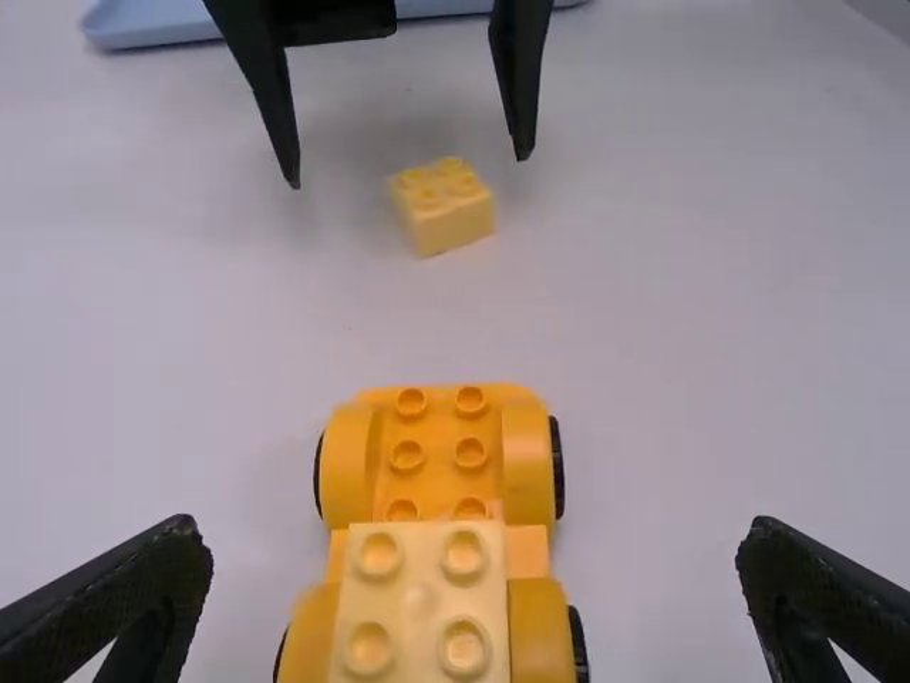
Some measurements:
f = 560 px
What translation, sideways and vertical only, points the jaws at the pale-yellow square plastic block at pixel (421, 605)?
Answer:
Approximately 0.9 centimetres left and 1.4 centimetres down.
